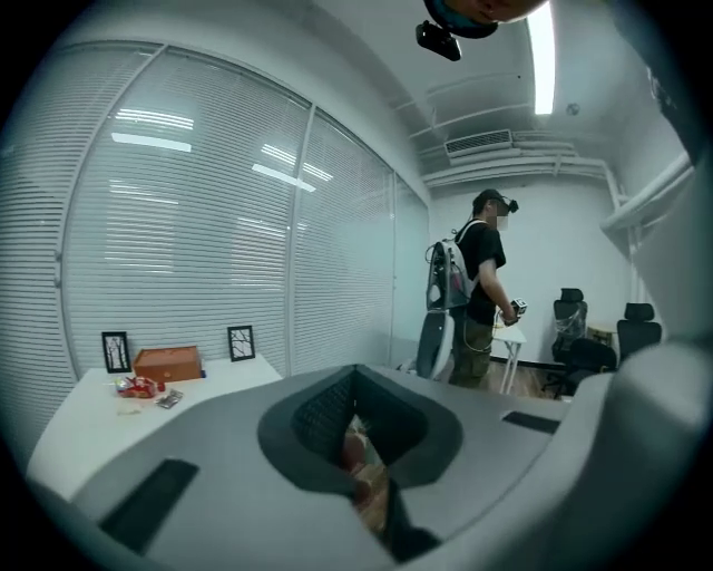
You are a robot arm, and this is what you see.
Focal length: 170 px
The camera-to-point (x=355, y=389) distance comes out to 0.10 meters.
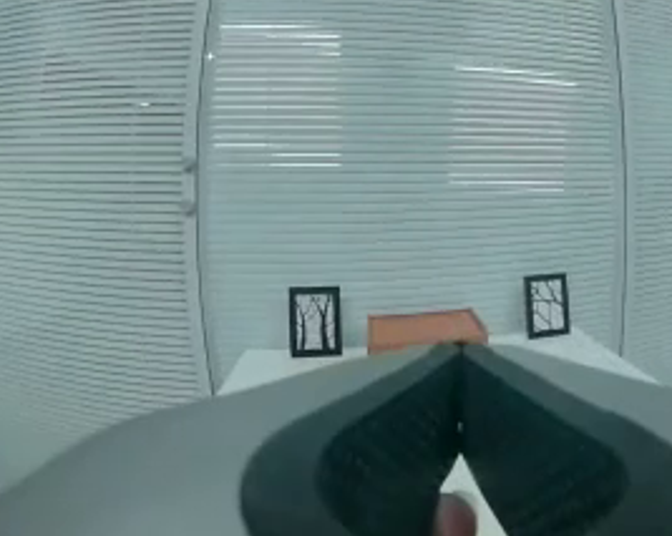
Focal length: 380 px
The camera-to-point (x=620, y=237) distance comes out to 0.81 meters.
